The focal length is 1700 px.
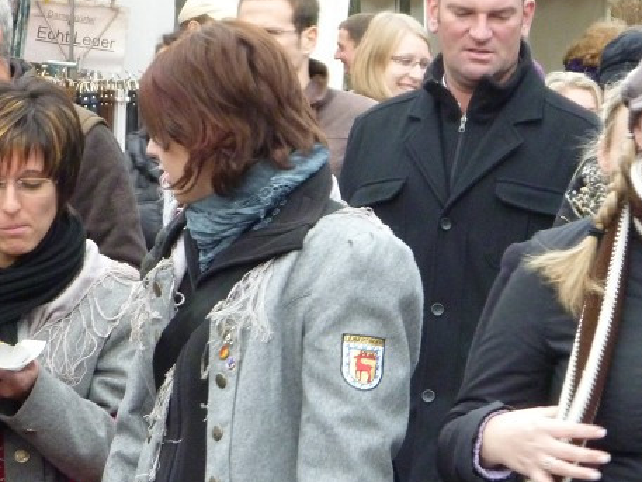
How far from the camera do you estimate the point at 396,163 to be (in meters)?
4.66

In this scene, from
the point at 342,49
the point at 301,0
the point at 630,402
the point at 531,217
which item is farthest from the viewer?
the point at 342,49

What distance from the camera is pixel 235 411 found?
322 cm

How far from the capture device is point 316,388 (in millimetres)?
3181

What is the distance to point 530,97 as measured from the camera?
15.2ft

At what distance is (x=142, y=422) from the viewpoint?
3.53 metres

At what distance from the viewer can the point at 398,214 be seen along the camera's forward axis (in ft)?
15.1

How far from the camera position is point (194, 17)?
25.9 ft

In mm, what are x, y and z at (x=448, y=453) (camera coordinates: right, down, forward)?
(232, 385, 3098)

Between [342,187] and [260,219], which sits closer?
[260,219]

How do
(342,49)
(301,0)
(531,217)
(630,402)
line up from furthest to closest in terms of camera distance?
(342,49) > (301,0) > (531,217) > (630,402)

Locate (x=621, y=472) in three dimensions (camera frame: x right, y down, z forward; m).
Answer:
(0.53, 0.41, 2.97)

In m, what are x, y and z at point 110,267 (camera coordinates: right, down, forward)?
(-0.51, 0.06, 4.15)

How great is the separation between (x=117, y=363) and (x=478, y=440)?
125 centimetres

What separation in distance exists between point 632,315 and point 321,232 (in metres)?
0.64

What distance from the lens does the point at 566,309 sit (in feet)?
10.1

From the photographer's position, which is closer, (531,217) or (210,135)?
(210,135)

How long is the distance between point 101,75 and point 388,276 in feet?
20.6

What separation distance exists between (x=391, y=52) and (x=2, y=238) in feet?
11.9

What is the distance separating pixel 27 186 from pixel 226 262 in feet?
2.95

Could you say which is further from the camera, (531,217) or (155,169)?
(155,169)

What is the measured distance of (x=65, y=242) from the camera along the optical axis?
4066 mm

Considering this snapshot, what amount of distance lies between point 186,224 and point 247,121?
30 cm
